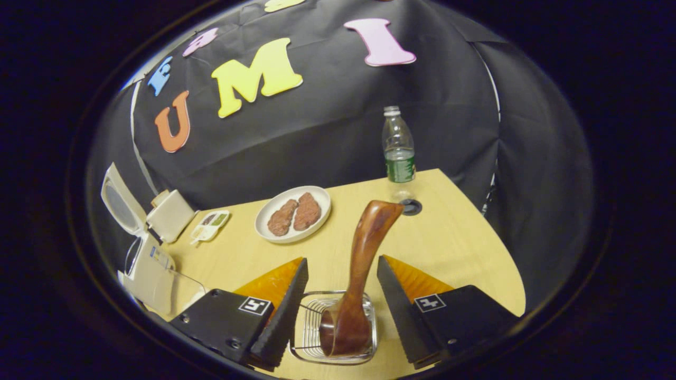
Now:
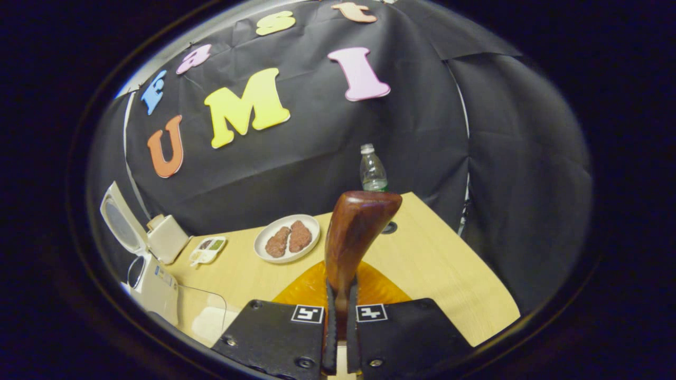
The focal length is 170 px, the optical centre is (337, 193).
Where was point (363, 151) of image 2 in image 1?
[387, 113]
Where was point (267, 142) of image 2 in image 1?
[277, 108]
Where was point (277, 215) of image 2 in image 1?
[285, 185]
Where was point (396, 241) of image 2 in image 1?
[419, 222]
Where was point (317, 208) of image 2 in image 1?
[331, 177]
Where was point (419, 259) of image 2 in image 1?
[444, 251]
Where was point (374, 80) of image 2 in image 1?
[397, 48]
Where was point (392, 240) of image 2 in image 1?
[414, 222]
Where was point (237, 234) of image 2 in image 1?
[241, 207]
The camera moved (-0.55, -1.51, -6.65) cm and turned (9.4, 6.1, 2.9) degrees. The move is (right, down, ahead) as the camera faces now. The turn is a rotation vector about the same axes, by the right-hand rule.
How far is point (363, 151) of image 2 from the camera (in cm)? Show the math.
Match in image 1: (387, 113)
Lens distortion: too large to triangulate
Depth by eye: about 36.9 cm
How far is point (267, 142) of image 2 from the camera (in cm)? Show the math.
Match in image 1: (277, 108)
Lens distortion: too large to triangulate
Depth by eye: about 55.6 cm
